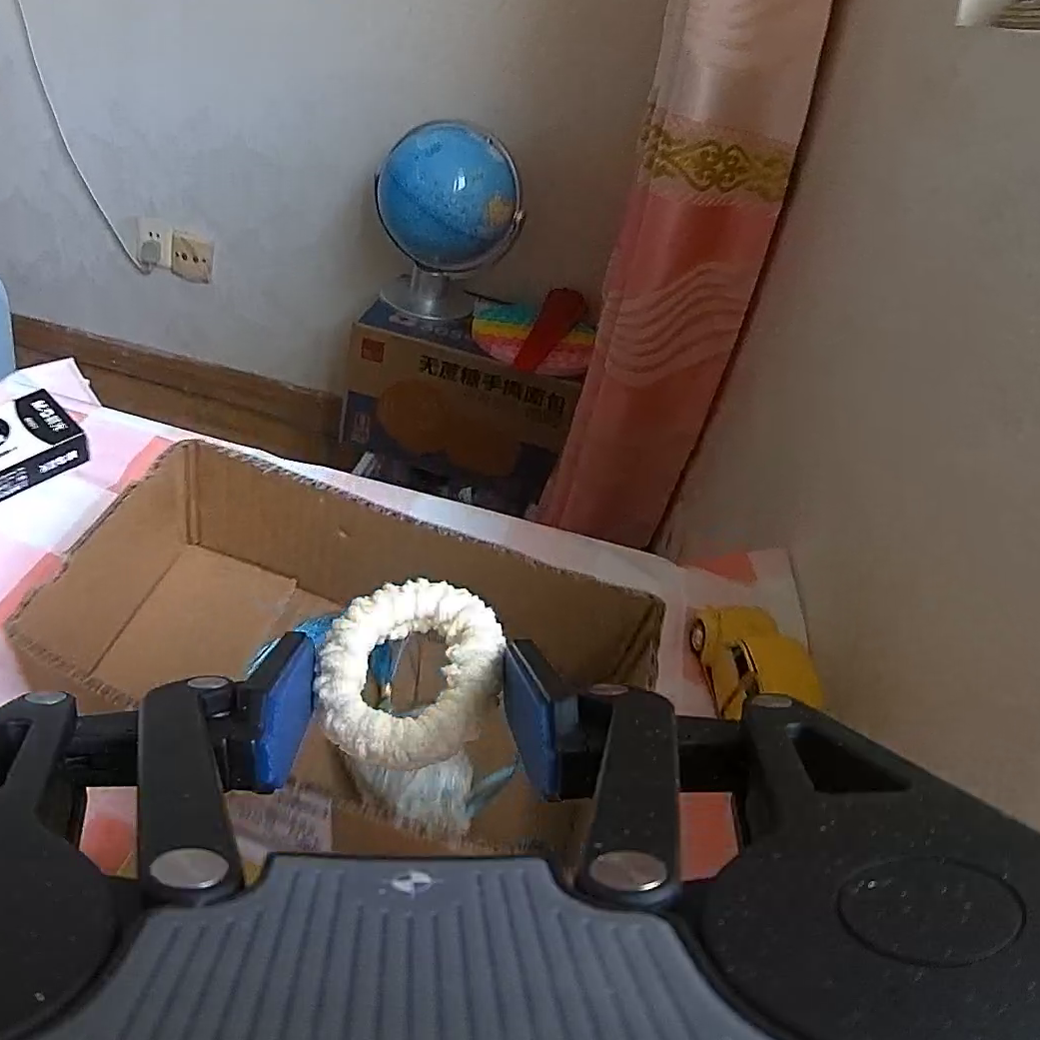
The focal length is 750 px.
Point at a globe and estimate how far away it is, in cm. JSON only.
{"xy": [450, 186], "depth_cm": 92.0}
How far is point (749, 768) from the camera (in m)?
0.08
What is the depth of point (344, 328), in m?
1.30
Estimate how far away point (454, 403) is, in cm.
104.2
